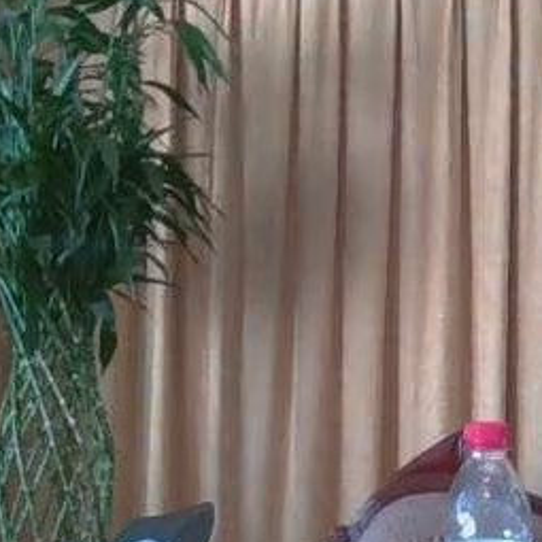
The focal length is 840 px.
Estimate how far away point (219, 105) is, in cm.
269.2
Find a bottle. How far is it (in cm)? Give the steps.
Pixel: (487, 538)
Edges: (449, 505), (528, 505)
Apparent size = 528 - 449 = 79 px
Real size: about 5.6 cm
Distance from the camera = focal length * real size / apparent size = 840 * 5.6 / 79 = 59.5 cm
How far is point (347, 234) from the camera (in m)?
2.615
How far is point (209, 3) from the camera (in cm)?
271.2
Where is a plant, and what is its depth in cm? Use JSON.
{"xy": [62, 198], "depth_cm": 193.8}
